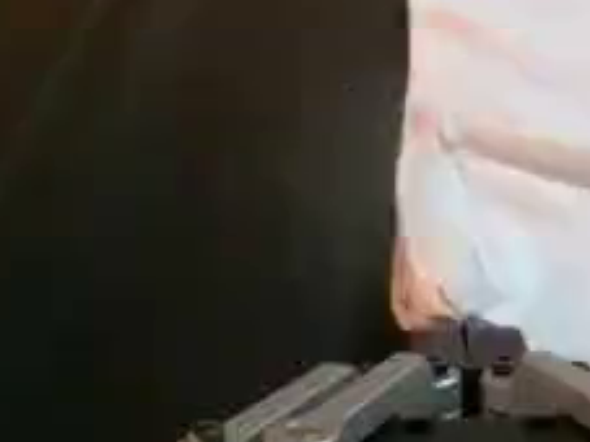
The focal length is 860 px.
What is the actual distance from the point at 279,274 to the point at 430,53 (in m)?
0.133

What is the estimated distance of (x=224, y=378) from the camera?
0.273m

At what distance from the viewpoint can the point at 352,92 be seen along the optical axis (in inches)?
14.61

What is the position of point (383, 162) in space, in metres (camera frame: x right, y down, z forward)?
(0.035, -0.023, 0.335)

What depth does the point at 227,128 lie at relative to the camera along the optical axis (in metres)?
0.364

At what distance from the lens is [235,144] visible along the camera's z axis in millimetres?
356

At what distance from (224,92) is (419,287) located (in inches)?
6.04

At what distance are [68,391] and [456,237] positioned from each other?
0.130m

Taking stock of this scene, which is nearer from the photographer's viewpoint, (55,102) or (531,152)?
(531,152)

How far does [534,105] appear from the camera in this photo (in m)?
0.332

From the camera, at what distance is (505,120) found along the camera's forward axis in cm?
32.6

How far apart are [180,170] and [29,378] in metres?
0.100

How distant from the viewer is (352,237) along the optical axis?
30.8 cm

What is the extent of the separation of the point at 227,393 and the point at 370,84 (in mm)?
162

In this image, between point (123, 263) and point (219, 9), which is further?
point (219, 9)

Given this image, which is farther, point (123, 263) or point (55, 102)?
point (55, 102)

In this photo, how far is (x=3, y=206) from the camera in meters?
0.347

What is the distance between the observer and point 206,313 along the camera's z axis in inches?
11.55

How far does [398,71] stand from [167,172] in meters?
0.111

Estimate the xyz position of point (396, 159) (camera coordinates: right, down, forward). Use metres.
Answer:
(0.040, -0.024, 0.334)

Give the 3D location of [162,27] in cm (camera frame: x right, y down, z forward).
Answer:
(-6.4, -9.6, 43.2)
